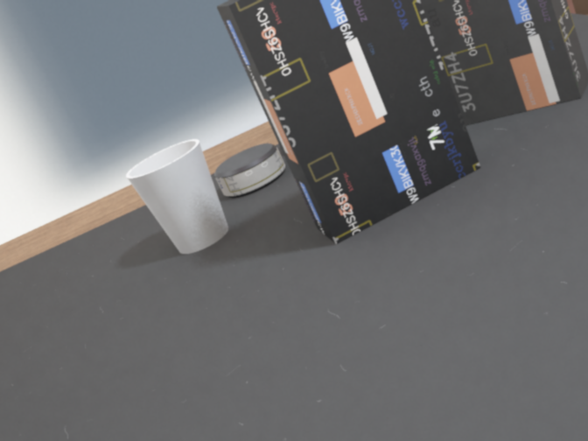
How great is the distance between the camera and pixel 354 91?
653 mm

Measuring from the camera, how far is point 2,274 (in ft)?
3.55

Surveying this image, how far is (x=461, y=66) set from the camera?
0.79m

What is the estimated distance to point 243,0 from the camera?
2.003ft

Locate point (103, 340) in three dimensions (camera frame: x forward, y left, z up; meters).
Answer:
(0.706, 0.175, -0.111)

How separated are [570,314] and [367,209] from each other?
10.14 inches

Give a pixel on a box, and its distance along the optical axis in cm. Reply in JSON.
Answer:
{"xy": [353, 103], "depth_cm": 65.5}

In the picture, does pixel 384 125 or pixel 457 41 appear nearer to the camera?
pixel 384 125

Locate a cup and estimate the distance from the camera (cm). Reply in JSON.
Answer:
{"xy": [181, 195], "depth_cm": 79.1}

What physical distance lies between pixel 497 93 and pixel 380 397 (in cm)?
43.7

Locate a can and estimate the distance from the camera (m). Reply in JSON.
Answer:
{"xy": [249, 171], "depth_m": 0.913}

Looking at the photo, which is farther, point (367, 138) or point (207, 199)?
point (207, 199)

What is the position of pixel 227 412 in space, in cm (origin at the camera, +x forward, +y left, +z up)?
(50.7, 4.4, -12.7)

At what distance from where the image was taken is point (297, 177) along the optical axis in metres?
0.69

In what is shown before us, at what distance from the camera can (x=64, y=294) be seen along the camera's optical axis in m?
0.88

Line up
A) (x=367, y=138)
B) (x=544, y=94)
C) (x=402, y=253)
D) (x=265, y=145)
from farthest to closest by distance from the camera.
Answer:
(x=265, y=145) > (x=544, y=94) > (x=367, y=138) > (x=402, y=253)

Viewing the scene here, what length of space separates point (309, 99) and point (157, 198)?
22.7cm

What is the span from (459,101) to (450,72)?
0.110 feet

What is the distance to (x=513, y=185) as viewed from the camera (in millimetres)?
642

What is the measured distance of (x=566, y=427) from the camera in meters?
0.37
